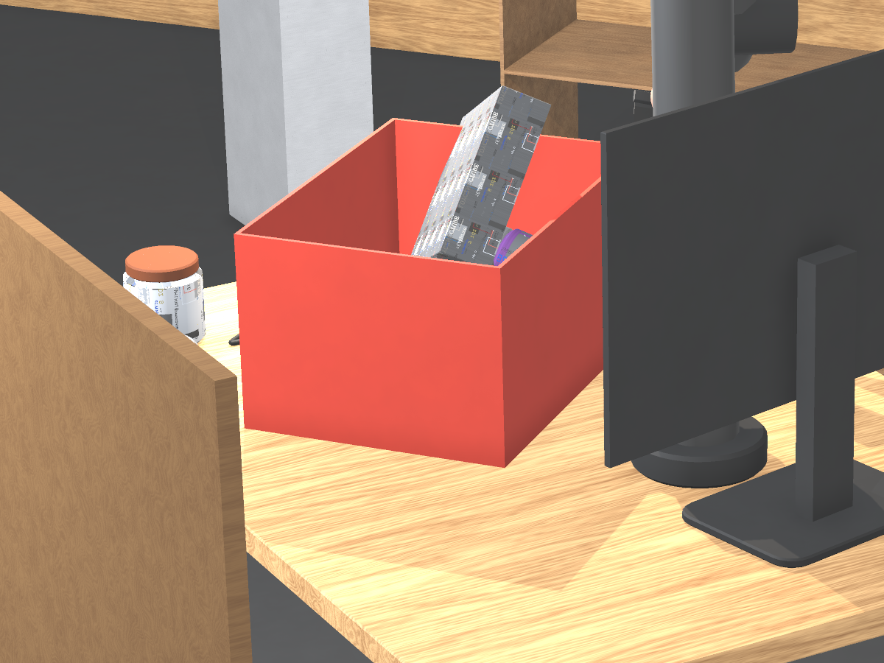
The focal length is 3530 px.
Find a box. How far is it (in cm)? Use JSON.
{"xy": [482, 178], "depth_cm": 372.2}
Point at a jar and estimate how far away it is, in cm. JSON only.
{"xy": [169, 286], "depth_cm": 391.7}
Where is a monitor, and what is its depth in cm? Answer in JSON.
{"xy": [752, 295], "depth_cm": 335.9}
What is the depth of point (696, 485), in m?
3.56
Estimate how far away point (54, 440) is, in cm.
325.9
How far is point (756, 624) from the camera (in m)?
3.28
